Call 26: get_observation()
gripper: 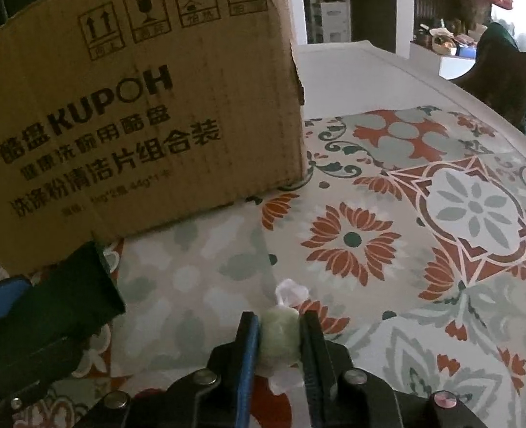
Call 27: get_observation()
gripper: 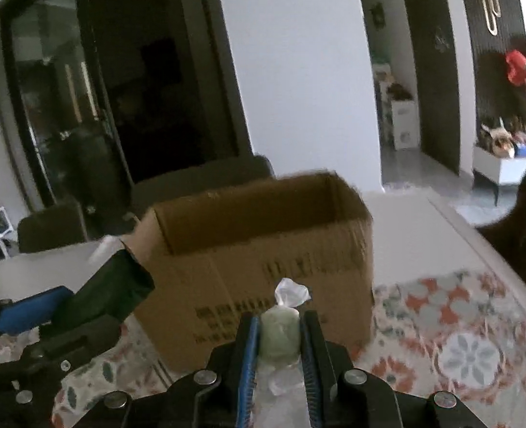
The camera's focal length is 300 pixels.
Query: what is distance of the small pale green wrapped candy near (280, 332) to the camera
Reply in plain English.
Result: The camera sees the small pale green wrapped candy near (280, 332) at a depth of 11.5cm.
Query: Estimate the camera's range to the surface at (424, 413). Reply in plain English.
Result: The scene depth at the surface at (424, 413) is 6.0cm.
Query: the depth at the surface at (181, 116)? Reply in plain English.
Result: Looking through the camera, the surface at (181, 116) is about 152.3cm away.
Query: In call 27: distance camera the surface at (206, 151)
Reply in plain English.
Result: The surface at (206, 151) appears at a camera distance of 159.9cm.
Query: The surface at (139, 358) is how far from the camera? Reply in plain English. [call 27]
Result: The distance between the lens and the surface at (139, 358) is 33.2cm.
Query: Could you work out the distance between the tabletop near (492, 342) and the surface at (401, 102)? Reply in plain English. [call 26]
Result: A straight line from the tabletop near (492, 342) to the surface at (401, 102) would be 24.7cm long.
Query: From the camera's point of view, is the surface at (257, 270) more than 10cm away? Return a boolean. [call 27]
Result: True
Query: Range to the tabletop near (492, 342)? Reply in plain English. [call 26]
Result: The camera's distance to the tabletop near (492, 342) comes out to 9.8cm.
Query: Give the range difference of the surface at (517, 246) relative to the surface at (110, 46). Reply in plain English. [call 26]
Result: How much farther the surface at (517, 246) is than the surface at (110, 46) from the camera: 2.7cm.
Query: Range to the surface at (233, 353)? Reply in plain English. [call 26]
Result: The estimated depth of the surface at (233, 353) from the camera is 9.0cm.
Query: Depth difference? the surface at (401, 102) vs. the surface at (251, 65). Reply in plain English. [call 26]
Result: From the viewpoint, the surface at (401, 102) is farther than the surface at (251, 65) by approximately 14.1cm.
